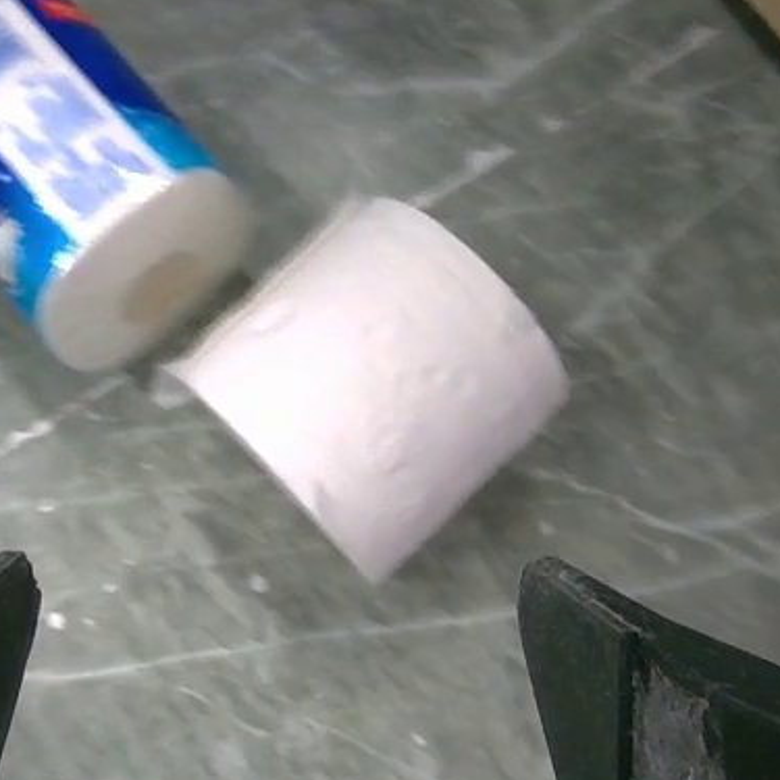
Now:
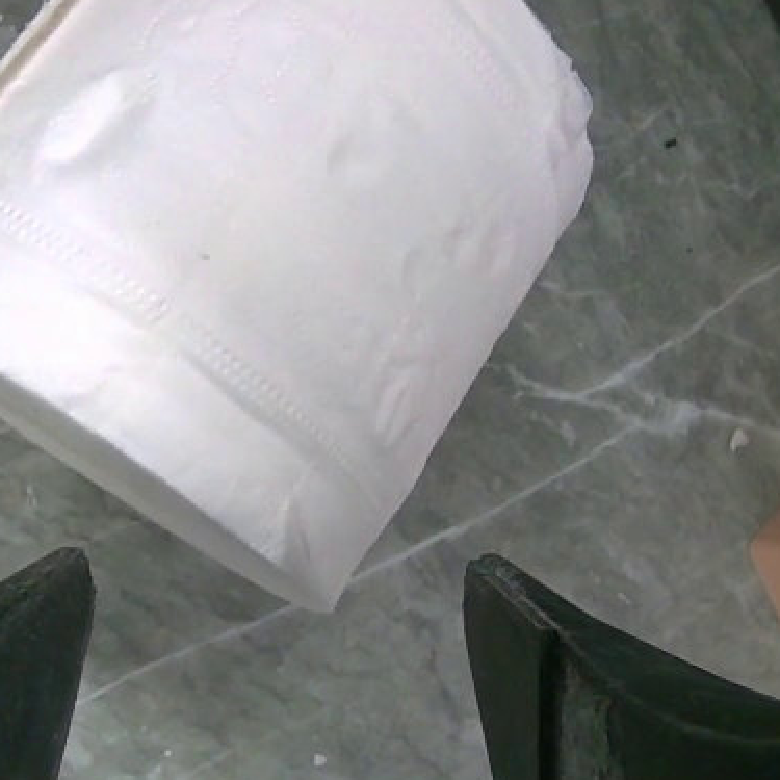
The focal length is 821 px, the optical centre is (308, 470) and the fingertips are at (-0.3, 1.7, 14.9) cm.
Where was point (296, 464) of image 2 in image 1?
[326, 463]
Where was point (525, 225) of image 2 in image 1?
[489, 374]
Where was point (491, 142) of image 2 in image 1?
[457, 326]
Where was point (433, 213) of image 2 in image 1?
[416, 356]
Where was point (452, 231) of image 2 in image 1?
[429, 367]
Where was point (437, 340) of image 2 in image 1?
[422, 423]
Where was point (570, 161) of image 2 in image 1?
[527, 344]
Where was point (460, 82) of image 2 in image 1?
[439, 297]
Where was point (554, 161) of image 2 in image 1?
[510, 341]
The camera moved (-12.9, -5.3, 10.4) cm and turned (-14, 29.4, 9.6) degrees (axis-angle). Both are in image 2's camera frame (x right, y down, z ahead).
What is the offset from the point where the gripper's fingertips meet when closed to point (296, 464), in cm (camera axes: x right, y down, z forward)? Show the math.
In image 1: (326, 463)
Lens distortion: small
Corrected for the turn = (326, 463) rotated by (14, -29.4, -9.6) degrees = (-160, 276)
Shift in x = -160 - 296 = -456 px
Pixels from centre = -160 - 308 = -468 px
Depth = (focal length * move right - pixels from centre * move ahead) / shift = (821 * (-12.9) - (-468) * 10.4) / (-456) = (-10590.9 - (-4867.2)) / (-456) = -5723.7 / (-456) = 12.6 cm
Right of the camera = (x - centre x) * depth / focal length = (296 - 308) * 12.6 / 821 = -0.2 cm
Down from the camera = (y - centre y) * depth / focal length = (464 - 470) * 12.6 / 821 = -0.1 cm
From the fingertips = (right, down, depth) - fingertips = (-0.2, -0.1, 12.6) - (-0.3, 1.7, 14.9) = (0.1, -1.8, -2.3) cm
Is that point where the fingertips would close? no
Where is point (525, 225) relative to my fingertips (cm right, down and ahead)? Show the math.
In image 1: (489, 374)
Lens distortion: small
Corrected for the turn = (489, 374) rotated by (14, -29.4, -9.6) degrees = (15, 157)
Shift in x = 15 - 525 = -510 px
Pixels from centre = 15 - 308 = -293 px
Depth = (focal length * move right - pixels from centre * move ahead) / shift = (821 * (-12.9) - (-293) * 10.4) / (-510) = (-10590.9 - (-3047.2)) / (-510) = -7543.7 / (-510) = 14.8 cm
Right of the camera = (x - centre x) * depth / focal length = (525 - 308) * 14.8 / 821 = 3.9 cm
Down from the camera = (y - centre y) * depth / focal length = (225 - 470) * 14.8 / 821 = -4.4 cm
From the fingertips = (right, down, depth) - fingertips = (3.9, -4.4, 14.8) - (-0.3, 1.7, 14.9) = (4.2, -6.1, -0.1) cm
Is that point where the fingertips would close? no
